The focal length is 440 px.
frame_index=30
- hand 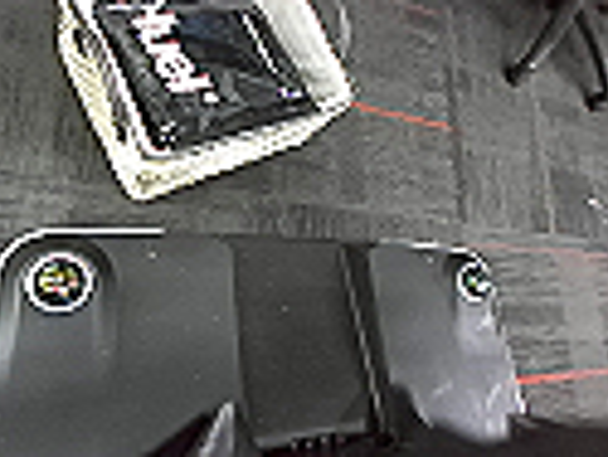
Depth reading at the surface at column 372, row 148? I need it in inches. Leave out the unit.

39.3

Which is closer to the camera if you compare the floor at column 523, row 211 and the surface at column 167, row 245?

surface at column 167, row 245

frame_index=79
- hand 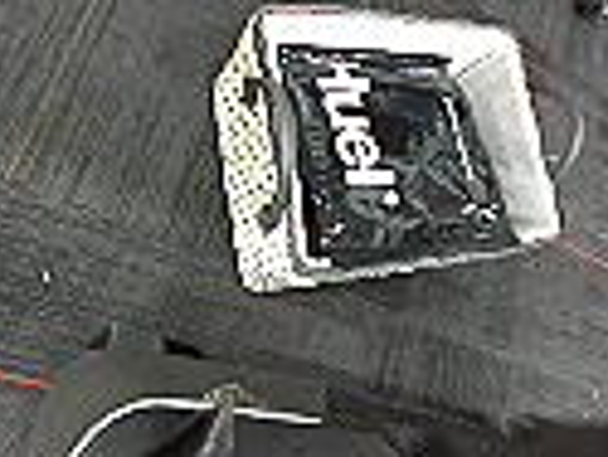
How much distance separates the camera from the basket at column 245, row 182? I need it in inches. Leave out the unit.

20.2

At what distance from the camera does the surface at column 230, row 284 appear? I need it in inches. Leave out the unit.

21.8

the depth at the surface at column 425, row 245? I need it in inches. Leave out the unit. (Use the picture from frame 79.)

18.8

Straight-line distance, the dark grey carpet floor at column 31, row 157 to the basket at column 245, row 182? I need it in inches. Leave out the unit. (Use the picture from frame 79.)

9.4

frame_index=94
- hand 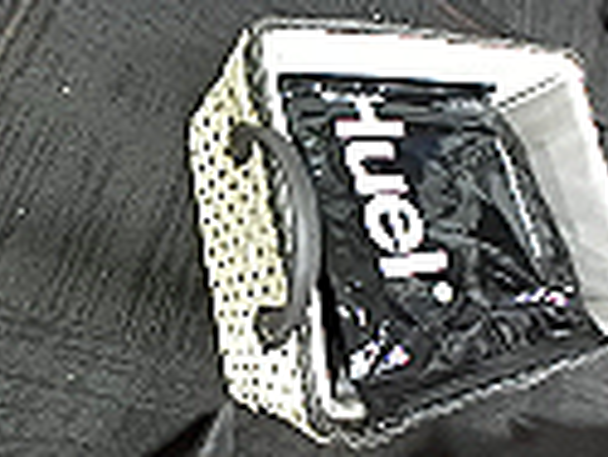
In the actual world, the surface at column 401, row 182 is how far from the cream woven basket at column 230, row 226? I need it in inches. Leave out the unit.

5.6

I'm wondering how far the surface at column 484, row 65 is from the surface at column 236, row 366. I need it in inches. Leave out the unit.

14.5

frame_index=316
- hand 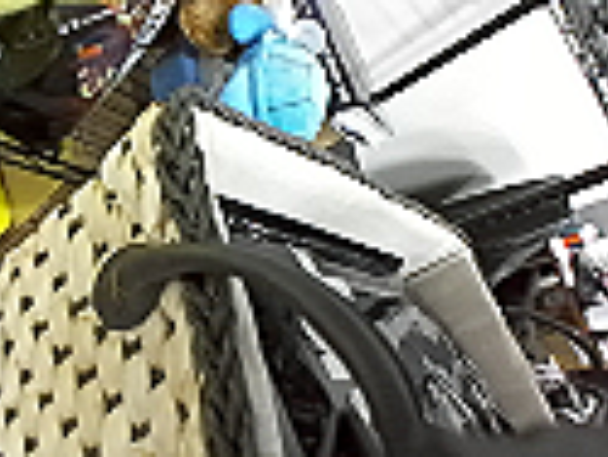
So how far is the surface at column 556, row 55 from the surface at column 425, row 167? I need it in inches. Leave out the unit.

14.9

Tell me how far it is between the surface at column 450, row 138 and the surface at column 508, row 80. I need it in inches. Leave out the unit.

7.0

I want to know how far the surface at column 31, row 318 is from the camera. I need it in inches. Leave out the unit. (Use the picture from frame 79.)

17.8

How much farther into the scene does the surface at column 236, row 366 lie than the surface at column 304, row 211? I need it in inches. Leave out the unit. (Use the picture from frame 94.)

5.6

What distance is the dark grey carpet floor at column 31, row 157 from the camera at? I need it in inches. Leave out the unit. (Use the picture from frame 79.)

18.8

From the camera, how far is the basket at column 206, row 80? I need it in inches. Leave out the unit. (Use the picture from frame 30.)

25.3

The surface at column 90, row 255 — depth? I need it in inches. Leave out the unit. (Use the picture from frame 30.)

16.5

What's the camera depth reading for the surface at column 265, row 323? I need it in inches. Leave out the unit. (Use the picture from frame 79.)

22.3

